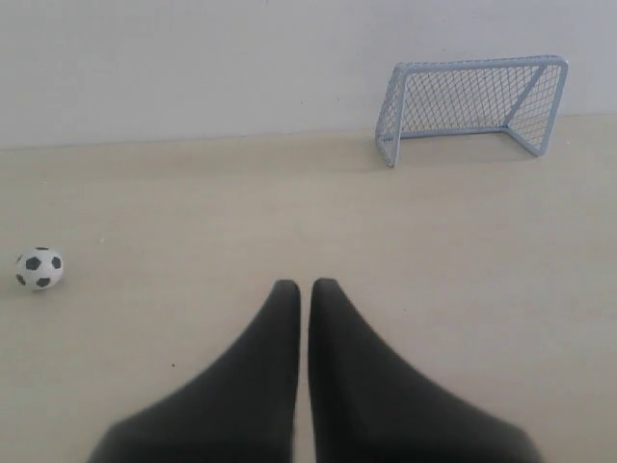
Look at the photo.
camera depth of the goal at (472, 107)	68.3 centimeters.
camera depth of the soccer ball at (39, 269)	40.8 centimeters.
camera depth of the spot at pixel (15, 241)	47.7 centimeters.
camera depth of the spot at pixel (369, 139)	68.4 centimeters.
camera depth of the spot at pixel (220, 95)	65.3 centimeters.
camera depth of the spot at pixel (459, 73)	65.1 centimeters.
